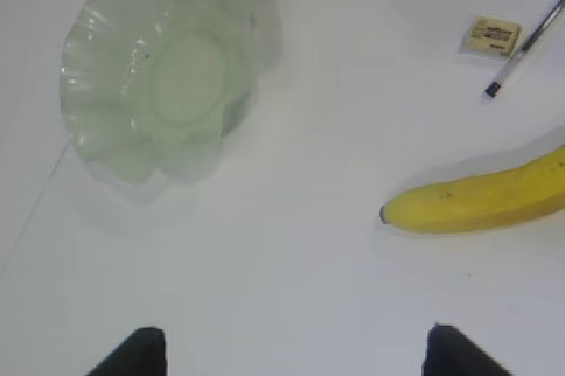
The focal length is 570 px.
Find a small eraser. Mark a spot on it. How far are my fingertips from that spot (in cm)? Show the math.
Where the fingertips would meet: pixel (295, 369), depth ≈ 12.0 cm
Small eraser: pixel (492, 35), depth ≈ 40.9 cm
Forward = object depth - fingertip depth = 40.9 - 12.0 = 28.9 cm
Right of the fingertips ≈ 14.4 cm
Down from the fingertips ≈ -16.1 cm
Total distance = sqrt(forward^2 + right^2 + down^2) = sqrt(28.9^2 + 14.4^2 + (-16.1)^2) = 36.1 cm
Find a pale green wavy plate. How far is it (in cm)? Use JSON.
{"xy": [100, 42], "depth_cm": 54.5}
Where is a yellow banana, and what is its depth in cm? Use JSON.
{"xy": [528, 173], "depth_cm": 36.0}
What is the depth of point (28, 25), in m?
0.669
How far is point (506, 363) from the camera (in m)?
0.385
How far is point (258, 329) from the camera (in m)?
0.476
